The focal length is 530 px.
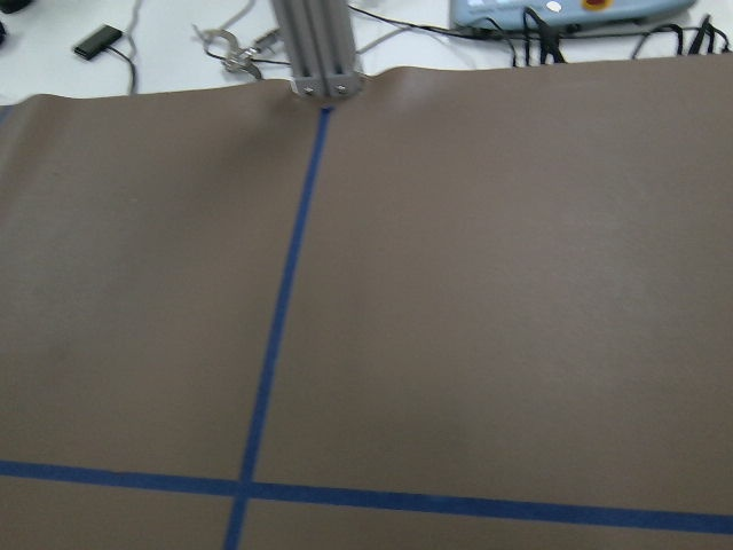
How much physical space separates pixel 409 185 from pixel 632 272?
0.630 ft

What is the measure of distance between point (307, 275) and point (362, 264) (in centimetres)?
4.6

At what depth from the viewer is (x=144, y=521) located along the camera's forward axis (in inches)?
13.64

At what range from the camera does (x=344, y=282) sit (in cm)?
42.1

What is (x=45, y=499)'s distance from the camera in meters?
0.367

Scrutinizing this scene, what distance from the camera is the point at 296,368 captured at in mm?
388

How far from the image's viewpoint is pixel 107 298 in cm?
45.5

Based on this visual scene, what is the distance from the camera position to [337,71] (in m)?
0.504

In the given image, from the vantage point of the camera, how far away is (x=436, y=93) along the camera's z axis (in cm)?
52.5

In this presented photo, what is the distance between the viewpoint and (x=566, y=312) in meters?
0.375

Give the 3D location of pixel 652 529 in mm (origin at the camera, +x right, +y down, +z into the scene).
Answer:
(160, 144, 295)

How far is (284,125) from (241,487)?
13.74 inches

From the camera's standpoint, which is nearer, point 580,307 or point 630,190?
point 580,307

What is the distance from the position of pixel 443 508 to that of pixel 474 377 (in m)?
0.086

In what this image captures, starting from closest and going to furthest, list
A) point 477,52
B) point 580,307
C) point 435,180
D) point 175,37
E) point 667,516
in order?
point 667,516, point 580,307, point 435,180, point 477,52, point 175,37

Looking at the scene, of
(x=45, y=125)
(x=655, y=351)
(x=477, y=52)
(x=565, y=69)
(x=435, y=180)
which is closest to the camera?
(x=655, y=351)

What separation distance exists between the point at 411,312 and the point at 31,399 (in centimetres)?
30.5

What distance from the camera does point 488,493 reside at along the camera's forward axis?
32.0 centimetres

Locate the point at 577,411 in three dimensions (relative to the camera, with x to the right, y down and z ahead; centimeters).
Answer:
(13.4, 8.9, 33.7)

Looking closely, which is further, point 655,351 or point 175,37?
point 175,37

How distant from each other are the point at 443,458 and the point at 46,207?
0.461 meters

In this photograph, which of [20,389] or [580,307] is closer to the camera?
[580,307]

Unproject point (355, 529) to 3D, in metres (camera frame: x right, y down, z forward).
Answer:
(-0.007, 0.157, 0.322)
